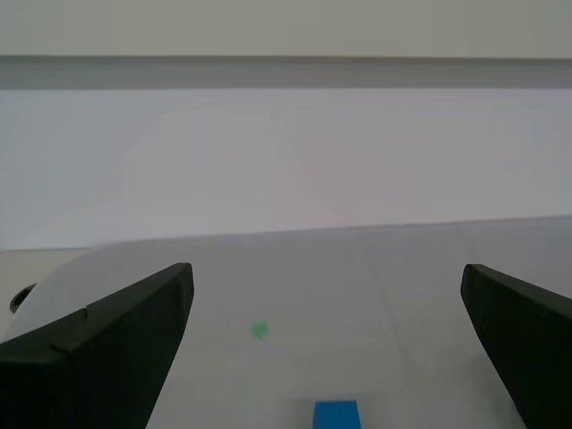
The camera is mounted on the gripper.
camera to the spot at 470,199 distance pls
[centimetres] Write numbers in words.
fifty-eight centimetres

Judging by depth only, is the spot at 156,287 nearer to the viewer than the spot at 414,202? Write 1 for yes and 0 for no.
1

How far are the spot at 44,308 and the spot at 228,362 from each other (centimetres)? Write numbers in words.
twenty-six centimetres

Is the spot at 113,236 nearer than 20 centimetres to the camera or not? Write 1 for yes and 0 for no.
0

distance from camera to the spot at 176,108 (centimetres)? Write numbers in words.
forty-seven centimetres

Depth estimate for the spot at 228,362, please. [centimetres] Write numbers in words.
forty-one centimetres

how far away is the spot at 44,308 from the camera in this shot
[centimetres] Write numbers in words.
forty-seven centimetres

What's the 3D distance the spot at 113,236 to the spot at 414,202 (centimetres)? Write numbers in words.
forty-eight centimetres

